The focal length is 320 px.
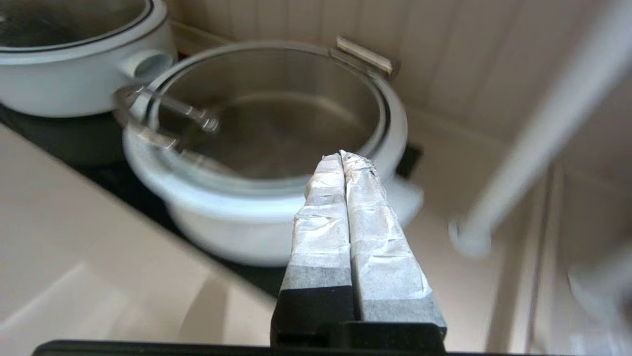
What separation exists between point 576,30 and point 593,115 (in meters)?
0.123

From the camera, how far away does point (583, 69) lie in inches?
9.64

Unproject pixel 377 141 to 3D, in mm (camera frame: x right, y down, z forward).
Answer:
(69, -43, 365)

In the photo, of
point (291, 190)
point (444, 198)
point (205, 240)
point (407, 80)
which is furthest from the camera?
point (407, 80)

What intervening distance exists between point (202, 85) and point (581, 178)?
1.961ft

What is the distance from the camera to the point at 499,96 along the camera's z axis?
495 millimetres

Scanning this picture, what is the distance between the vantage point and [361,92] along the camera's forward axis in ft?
1.548

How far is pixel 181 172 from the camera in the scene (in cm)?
31.9

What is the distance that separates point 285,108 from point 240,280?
288mm

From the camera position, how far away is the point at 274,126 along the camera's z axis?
505 millimetres

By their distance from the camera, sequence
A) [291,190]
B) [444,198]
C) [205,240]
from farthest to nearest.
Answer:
1. [444,198]
2. [205,240]
3. [291,190]

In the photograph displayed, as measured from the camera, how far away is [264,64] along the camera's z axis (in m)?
0.506

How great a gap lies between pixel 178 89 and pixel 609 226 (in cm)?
62.2

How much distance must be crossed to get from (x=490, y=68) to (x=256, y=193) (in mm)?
410

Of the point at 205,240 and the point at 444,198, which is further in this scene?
the point at 444,198

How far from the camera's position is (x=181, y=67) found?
455 mm

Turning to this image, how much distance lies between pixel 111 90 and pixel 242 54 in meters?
0.235

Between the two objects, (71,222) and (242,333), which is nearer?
(242,333)

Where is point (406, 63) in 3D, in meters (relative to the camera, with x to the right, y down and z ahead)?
(0.154, -0.201, 0.545)

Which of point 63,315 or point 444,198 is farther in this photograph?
point 444,198

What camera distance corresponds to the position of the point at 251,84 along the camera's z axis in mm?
521

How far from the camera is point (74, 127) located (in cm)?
52.6

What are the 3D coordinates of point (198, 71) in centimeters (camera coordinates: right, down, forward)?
(-17.4, -15.9, 46.5)
